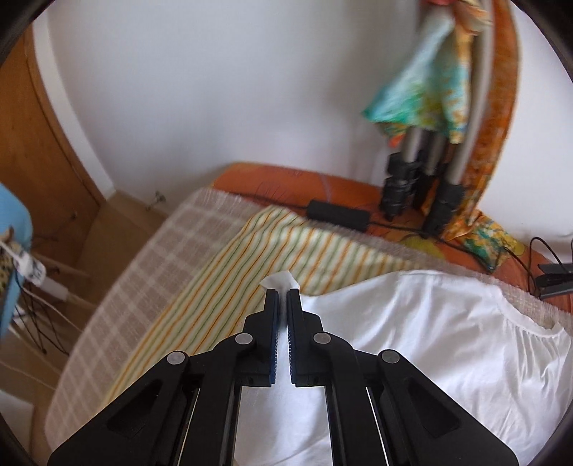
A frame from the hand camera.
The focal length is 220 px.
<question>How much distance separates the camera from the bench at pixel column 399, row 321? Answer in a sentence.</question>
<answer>I can't spot any bench.</answer>
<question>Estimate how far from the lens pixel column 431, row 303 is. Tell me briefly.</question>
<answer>About 141 millimetres.</answer>
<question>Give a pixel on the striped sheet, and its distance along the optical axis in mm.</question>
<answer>column 251, row 265, 201 millimetres</answer>
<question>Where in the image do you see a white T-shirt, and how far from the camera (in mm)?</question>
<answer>column 412, row 344, 126 millimetres</answer>
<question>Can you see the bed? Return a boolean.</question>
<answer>True</answer>
